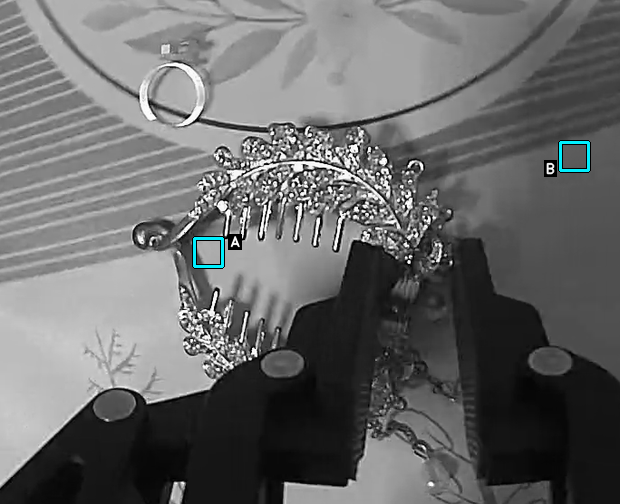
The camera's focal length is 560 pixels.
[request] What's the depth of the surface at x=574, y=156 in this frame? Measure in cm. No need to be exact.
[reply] 13 cm or so.
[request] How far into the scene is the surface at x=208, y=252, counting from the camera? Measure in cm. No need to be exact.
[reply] 14 cm, roughly.
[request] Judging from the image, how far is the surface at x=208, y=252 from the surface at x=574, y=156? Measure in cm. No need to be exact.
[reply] About 10 cm apart.
